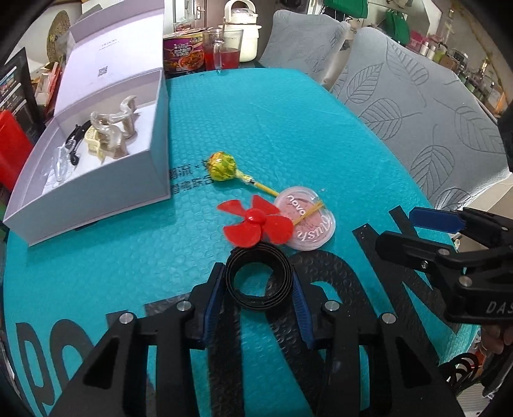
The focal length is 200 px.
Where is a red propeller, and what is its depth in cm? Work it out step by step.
Position in the image: (262, 219)
Edge pixels: (223, 229), (283, 216)
Apparent span = sqrt((283 - 223)^2 + (229 - 216)^2) = 61 px
Physical span: about 4.1 cm
Depth = focal length * physical span / apparent span = 200 * 4.1 / 61 = 13.4 cm
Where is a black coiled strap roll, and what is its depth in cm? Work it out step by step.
Position in the image: (264, 252)
Edge pixels: (226, 285), (293, 268)
Apparent span = sqrt((293 - 226)^2 + (285 - 268)^2) = 69 px
Physical span: about 3.9 cm
Depth = focal length * physical span / apparent span = 200 * 3.9 / 69 = 11.3 cm
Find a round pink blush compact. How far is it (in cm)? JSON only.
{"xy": [314, 230], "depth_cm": 14.9}
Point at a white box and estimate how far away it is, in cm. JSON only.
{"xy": [98, 190], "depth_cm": 12.3}
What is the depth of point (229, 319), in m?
0.122
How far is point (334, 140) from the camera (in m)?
0.228
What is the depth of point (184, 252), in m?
0.143
